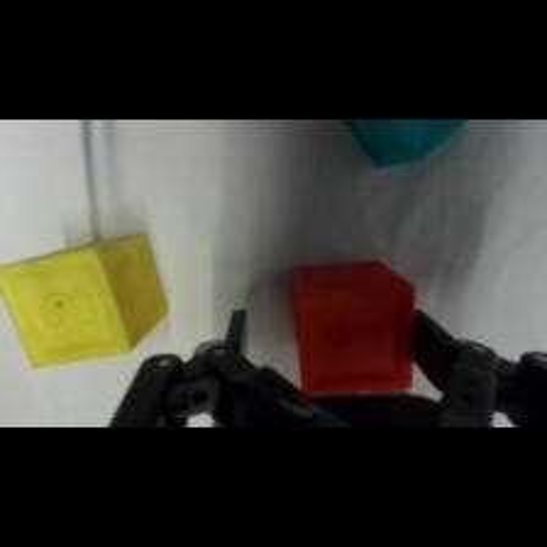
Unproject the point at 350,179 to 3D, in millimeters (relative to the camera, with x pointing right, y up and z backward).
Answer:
(45, 58, -174)

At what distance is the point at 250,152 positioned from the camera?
17.3 cm

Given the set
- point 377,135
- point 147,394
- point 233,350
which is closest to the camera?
point 147,394

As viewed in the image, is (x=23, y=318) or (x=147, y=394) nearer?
(x=147, y=394)

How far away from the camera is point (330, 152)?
171 millimetres

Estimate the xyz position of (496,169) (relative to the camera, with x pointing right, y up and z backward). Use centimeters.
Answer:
(12.7, 6.2, -16.9)

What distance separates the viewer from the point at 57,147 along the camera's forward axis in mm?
177

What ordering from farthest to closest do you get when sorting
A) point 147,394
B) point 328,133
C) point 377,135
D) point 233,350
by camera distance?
point 328,133, point 377,135, point 233,350, point 147,394

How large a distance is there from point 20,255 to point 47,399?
11.1 cm

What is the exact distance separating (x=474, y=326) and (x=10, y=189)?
30.9 centimetres

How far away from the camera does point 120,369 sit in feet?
0.703

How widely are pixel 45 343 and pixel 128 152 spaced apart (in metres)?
0.116

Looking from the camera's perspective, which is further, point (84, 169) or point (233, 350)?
point (84, 169)

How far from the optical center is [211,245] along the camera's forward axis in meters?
0.188

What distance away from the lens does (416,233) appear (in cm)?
18.0

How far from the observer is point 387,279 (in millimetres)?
150

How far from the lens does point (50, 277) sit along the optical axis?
14.4 cm

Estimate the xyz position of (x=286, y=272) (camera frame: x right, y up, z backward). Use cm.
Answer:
(0.8, 0.3, -19.0)

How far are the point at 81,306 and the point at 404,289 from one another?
0.158 metres

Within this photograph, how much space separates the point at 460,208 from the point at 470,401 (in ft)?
0.446

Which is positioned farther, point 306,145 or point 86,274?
point 306,145

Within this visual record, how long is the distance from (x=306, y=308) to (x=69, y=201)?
163mm

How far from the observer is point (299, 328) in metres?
0.147
